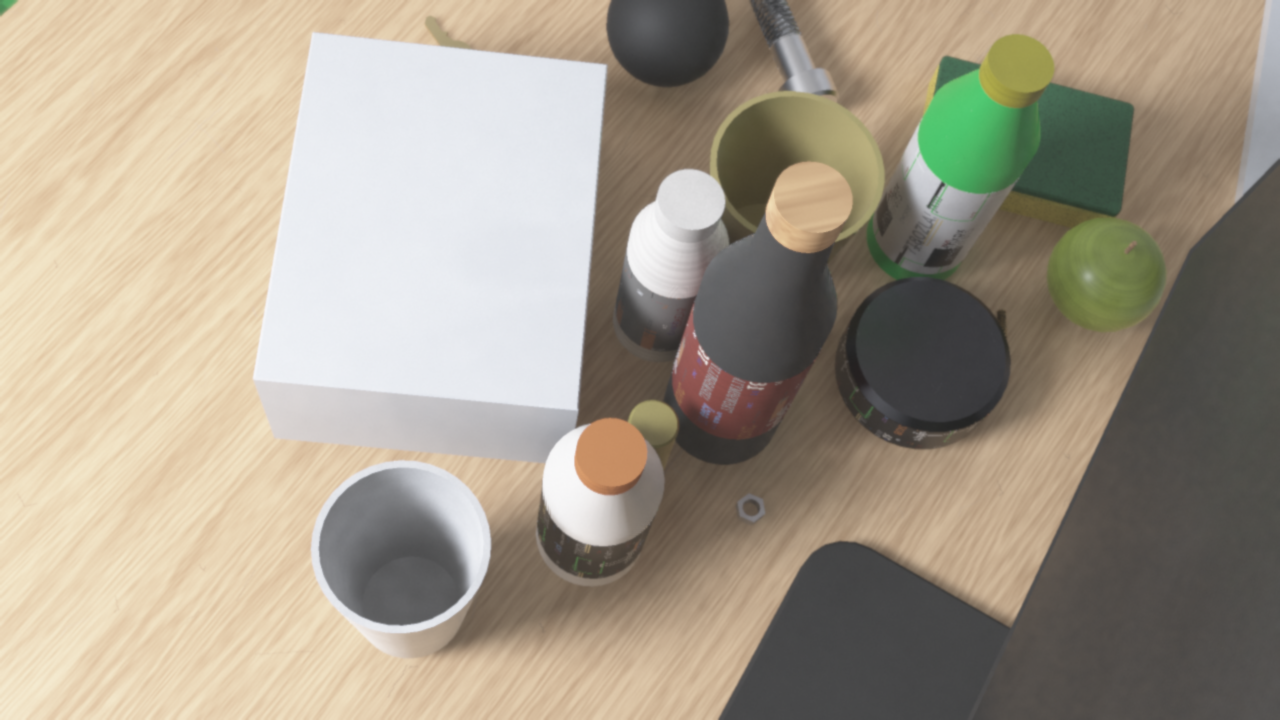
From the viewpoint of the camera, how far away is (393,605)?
0.73 m

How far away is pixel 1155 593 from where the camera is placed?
18.17 inches

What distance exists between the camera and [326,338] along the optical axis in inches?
27.38

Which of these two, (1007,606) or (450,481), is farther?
(1007,606)

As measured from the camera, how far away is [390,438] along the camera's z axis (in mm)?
748

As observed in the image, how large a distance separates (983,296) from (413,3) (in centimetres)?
35.4

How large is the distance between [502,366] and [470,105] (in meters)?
0.14

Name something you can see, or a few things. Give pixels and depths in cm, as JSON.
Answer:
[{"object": "nut", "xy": [754, 501], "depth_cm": 76.8}, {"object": "box", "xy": [434, 251], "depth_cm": 71.7}]

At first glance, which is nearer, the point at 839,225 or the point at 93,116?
the point at 839,225

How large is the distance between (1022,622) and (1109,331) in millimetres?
243

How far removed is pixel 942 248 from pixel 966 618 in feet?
0.61

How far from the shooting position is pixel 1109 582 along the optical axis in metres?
0.52

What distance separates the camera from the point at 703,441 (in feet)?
2.48

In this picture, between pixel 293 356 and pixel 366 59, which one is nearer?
pixel 293 356

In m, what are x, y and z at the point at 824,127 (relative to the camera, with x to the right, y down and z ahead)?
(0.092, -0.116, 0.769)

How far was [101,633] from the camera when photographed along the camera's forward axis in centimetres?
71.7

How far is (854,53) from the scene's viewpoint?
0.88 metres

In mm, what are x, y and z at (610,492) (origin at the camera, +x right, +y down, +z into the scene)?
(-12, 55, 645)
